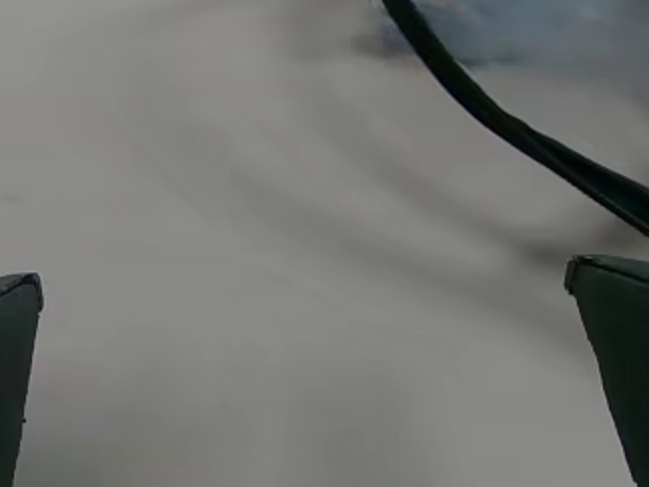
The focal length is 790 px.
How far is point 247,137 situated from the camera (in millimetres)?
222

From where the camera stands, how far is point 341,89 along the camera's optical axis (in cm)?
24.6

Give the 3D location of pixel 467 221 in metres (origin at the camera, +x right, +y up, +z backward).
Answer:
(0.036, 0.006, -0.210)

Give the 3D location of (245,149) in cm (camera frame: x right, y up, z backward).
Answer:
(-2.2, 2.6, -21.7)

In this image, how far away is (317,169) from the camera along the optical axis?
0.216m

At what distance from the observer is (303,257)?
190 millimetres

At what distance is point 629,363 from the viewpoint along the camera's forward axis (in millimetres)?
96

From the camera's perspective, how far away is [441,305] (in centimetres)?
18.6

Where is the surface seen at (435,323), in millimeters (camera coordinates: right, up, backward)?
(24, -18, -181)

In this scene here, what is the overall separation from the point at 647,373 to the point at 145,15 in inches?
8.58

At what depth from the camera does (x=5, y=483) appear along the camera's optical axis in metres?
0.084

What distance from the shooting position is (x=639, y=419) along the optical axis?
9.3 centimetres

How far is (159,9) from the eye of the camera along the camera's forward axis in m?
0.268
